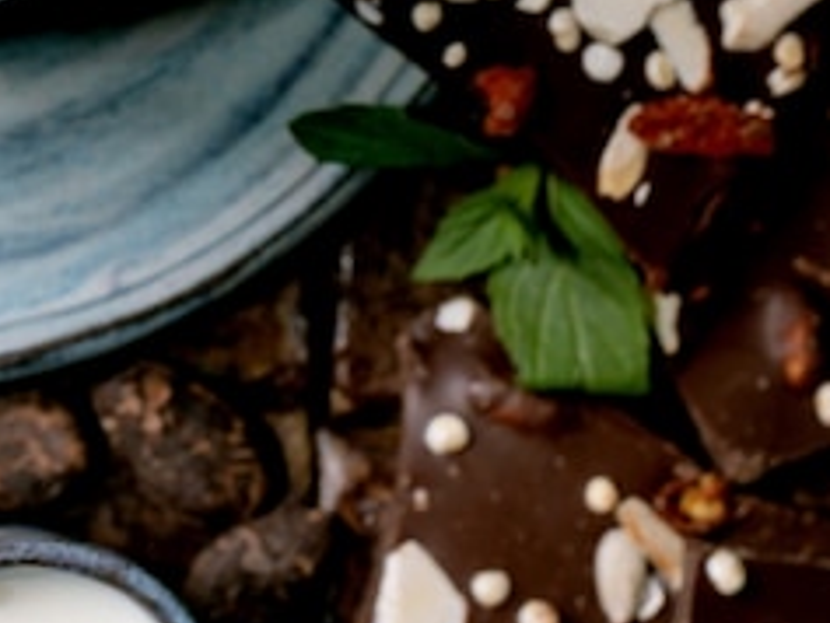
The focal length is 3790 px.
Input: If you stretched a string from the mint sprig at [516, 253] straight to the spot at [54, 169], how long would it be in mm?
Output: 53 mm.
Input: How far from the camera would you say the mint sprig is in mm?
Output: 407 mm.
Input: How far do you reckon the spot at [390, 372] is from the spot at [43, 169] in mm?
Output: 53 mm.
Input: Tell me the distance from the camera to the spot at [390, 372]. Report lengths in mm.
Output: 420 mm.
